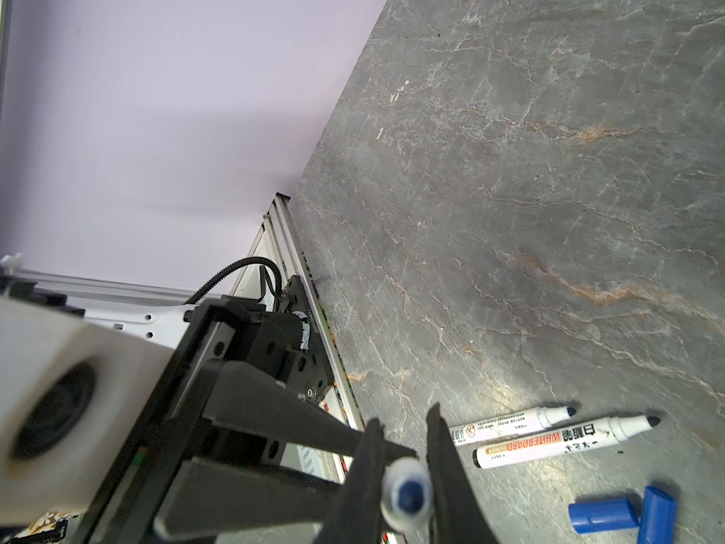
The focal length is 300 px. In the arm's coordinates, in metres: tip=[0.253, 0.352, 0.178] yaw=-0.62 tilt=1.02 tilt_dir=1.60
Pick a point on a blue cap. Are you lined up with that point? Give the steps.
Blue cap: at (608, 514)
Where the gripper would land if lowered vertically: (569, 391)
Error right in the image ≈ 0.015 m
Error up in the image ≈ -0.061 m
Image right, in the arm's axes = (cos(yaw), sin(yaw)) = (cos(-0.62), sin(-0.62)) = (0.814, -0.581)
Image up, in the arm's axes = (-sin(yaw), cos(yaw)) = (0.581, 0.814)
Move = error right · image right + error up · image up = 0.015 · (0.814, -0.581) + (-0.061) · (0.581, 0.814) = (-0.023, -0.058) m
Goal = tip + move = (0.253, 0.352) + (-0.023, -0.058) = (0.230, 0.294) m
Distance to move = √((-0.023)² + (-0.058)²) = 0.062 m
Lined up (within 0.02 m)? 0.062 ≥ 0.02, so no
